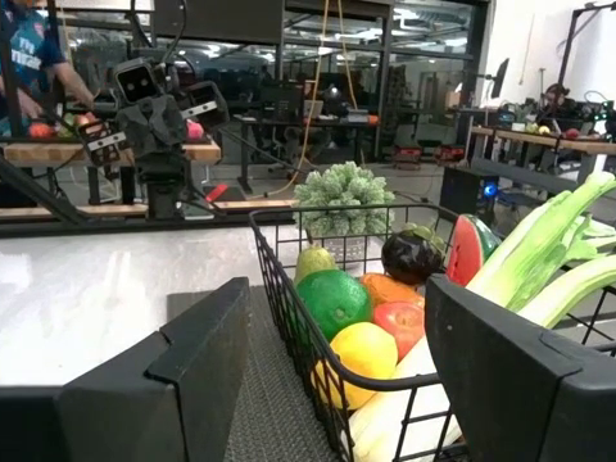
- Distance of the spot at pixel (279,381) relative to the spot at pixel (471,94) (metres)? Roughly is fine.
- 5.2 metres.
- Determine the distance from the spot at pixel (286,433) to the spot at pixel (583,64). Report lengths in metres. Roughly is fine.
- 4.7 metres.
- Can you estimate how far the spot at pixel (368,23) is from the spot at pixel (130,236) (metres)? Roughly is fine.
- 4.6 metres.
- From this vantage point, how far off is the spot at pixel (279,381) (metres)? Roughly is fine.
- 0.4 metres.
